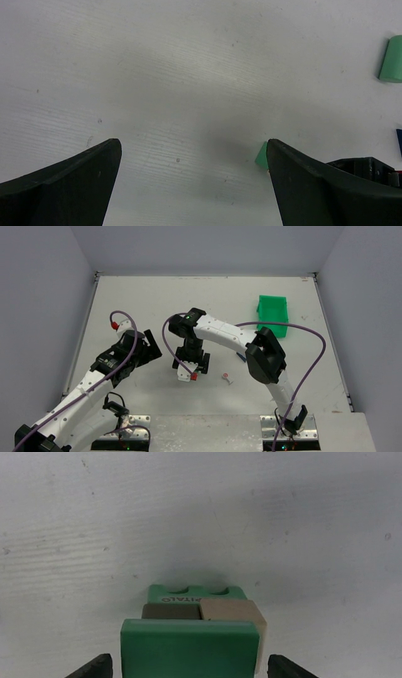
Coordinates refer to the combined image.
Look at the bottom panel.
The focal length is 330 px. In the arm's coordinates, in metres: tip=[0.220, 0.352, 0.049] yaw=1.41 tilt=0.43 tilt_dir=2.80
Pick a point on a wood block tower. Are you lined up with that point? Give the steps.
Wood block tower: pixel (191, 645)
Spot straight below the gripper: (193, 648)
Error right in the image ≈ -0.001 m
Error up in the image ≈ 0.005 m
Image right, in the arm's axes = (cos(yaw), sin(yaw)) = (cos(1.41), sin(1.41)) = (0.160, 0.987)
Image up, in the arm's axes = (-sin(yaw), cos(yaw)) = (-0.987, 0.160)
Move = error right × image right + error up × image up = -0.001 × (0.160, 0.987) + 0.005 × (-0.987, 0.160) = (-0.005, 0.000) m
Goal = tip + move = (0.220, 0.352) + (-0.005, 0.000) = (0.215, 0.352) m
Distance to move = √((-0.005)² + 0.000²) = 0.005 m
Lined up (within 0.02 m)? 0.005 < 0.02, so yes
